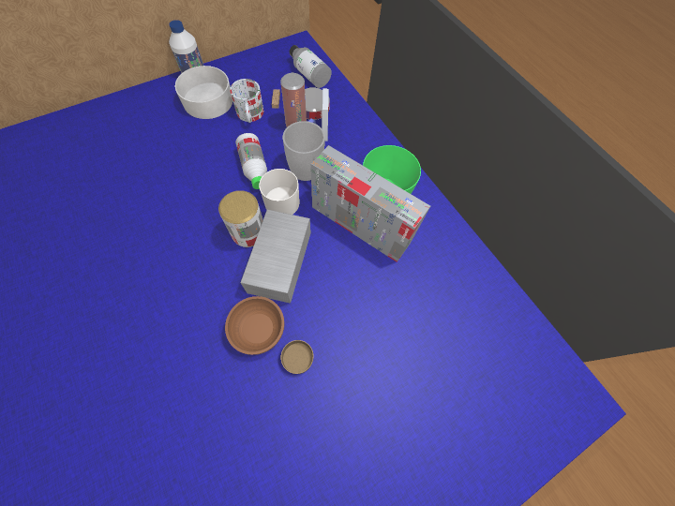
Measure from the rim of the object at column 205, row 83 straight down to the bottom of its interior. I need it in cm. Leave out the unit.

4.8

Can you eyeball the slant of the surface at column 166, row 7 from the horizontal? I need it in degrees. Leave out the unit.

90

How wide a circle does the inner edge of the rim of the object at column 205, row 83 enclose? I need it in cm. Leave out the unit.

12.6

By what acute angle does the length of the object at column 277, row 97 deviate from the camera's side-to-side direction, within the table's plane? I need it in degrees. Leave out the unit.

90

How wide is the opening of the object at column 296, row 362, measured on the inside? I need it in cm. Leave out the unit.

5.7

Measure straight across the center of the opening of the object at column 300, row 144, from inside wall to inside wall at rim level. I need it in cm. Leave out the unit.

8.3

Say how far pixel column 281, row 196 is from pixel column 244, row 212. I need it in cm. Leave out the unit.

15.5

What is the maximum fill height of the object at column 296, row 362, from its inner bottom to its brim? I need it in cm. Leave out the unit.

2.0

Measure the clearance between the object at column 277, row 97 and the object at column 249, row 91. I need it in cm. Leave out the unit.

2.3

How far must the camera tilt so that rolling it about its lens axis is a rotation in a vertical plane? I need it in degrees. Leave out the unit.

65

